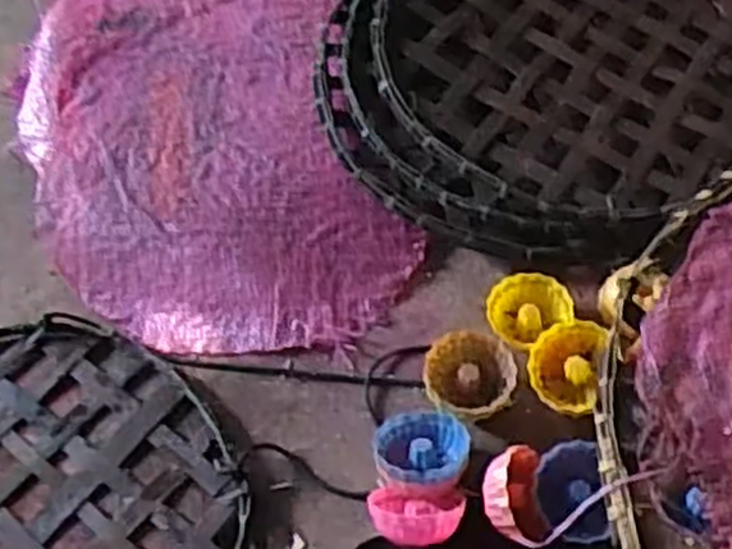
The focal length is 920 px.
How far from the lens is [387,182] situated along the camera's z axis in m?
0.72

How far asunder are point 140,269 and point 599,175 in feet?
1.19

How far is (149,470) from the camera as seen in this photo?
65.7 cm

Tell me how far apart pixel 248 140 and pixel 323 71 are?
0.281ft

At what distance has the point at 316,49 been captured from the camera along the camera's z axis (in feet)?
2.60

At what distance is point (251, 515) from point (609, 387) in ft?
0.99

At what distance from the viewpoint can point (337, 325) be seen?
2.287ft

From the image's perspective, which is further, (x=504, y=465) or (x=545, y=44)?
(x=545, y=44)

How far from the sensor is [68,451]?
0.67m

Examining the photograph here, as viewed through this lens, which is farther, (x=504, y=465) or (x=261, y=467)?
(x=261, y=467)

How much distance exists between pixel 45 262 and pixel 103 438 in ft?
0.55

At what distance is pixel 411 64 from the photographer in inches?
30.11

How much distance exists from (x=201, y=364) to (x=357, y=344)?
0.378ft

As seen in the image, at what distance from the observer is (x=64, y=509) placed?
0.65 meters

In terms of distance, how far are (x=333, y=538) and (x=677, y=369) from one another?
29.8 cm

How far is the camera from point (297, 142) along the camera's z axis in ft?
2.49

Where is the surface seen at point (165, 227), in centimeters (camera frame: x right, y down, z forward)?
(-15.3, -3.6, 73.0)

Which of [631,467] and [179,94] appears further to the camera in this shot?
[179,94]

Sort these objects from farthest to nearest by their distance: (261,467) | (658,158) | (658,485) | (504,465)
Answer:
(658,158)
(261,467)
(504,465)
(658,485)

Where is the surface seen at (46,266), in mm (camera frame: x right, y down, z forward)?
(-253, -6, 764)

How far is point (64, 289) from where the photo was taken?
0.75 metres

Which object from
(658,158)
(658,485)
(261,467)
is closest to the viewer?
(658,485)

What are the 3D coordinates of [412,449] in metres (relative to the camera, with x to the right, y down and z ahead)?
(0.031, 0.116, 0.606)
